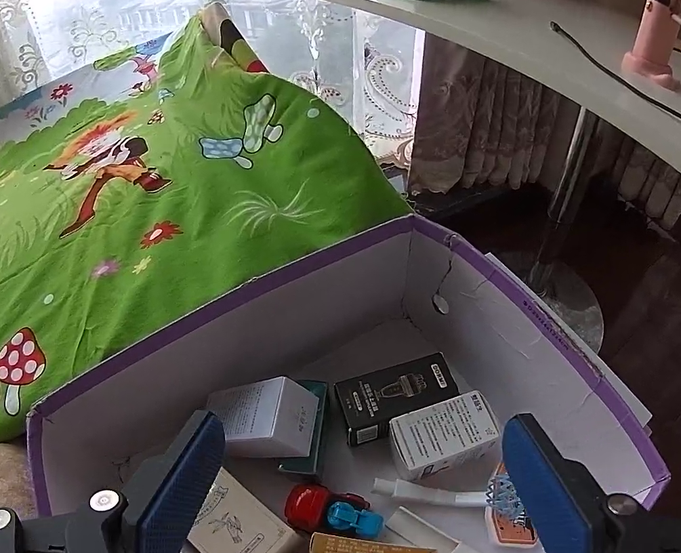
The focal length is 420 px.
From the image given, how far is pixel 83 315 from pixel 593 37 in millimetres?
597

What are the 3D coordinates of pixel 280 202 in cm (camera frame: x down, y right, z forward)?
(-5.9, -4.7, 32.4)

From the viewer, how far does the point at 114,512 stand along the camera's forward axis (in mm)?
65

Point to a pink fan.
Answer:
(663, 3)

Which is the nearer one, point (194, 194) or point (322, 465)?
point (322, 465)

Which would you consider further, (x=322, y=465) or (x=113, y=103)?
(x=113, y=103)

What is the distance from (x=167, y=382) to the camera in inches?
10.17

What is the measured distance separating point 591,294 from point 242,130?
1.060 metres

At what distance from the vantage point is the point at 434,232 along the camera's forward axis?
0.279 metres

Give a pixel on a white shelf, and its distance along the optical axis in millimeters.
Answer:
[527, 35], 343 millimeters

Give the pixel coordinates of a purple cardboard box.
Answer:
(232, 308)

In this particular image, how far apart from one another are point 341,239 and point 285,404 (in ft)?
0.384

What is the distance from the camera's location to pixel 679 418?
2.551 ft

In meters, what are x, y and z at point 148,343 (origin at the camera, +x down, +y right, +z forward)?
(0.039, -0.117, 0.232)

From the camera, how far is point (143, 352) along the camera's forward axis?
23.3cm

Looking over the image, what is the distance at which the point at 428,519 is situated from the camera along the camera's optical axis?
245 mm

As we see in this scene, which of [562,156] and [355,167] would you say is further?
[562,156]

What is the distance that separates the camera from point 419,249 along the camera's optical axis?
302mm

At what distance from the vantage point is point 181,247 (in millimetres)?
293

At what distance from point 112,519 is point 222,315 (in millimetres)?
191
